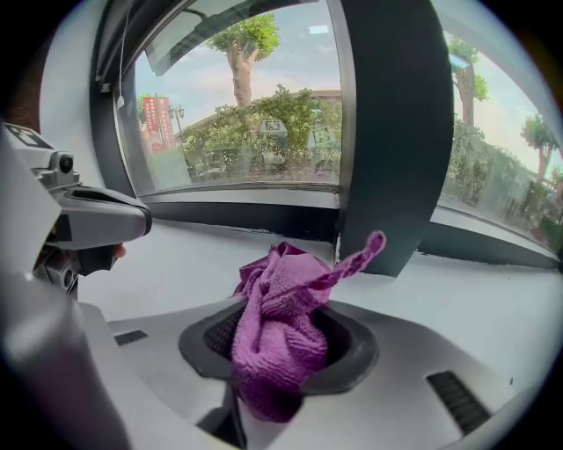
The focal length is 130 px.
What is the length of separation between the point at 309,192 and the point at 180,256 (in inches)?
9.58

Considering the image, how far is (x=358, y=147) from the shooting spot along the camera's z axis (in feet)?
0.260

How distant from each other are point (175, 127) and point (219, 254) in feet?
1.223

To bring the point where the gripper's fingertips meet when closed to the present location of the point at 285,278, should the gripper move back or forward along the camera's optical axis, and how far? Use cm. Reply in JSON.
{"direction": "back", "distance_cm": 2.3}

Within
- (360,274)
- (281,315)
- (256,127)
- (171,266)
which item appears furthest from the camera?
(256,127)

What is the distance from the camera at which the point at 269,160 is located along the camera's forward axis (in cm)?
23.9

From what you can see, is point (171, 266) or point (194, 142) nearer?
point (171, 266)

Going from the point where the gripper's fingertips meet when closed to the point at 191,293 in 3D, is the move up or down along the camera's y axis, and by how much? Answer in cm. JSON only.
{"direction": "down", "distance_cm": 2.7}

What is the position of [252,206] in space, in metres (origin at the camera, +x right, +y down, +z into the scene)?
(-0.044, -0.034, 0.197)

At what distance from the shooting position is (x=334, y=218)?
0.535 ft

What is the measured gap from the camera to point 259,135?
0.218 metres

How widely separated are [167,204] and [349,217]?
1.285ft

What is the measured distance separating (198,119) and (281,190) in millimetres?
267

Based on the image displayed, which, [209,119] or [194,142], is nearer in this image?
[209,119]

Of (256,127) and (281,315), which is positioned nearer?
(281,315)

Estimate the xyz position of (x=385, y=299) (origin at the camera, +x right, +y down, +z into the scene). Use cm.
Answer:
(10.6, 7.2, 10.5)

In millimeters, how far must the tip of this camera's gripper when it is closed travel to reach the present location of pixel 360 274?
101

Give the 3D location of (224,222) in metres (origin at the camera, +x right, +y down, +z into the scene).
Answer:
(-0.106, -0.011, 0.237)

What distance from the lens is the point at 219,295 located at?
133 mm

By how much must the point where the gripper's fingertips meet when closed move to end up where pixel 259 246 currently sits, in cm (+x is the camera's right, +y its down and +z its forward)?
(-2.5, -2.7, 8.6)

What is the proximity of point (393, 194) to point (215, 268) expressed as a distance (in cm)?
21.3

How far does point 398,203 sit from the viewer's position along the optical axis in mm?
87

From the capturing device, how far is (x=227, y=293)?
0.134 m

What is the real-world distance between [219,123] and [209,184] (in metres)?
0.150

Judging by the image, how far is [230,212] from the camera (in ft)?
0.713

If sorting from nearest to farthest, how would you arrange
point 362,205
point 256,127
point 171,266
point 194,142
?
point 362,205 < point 171,266 < point 256,127 < point 194,142

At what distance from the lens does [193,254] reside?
0.633 ft
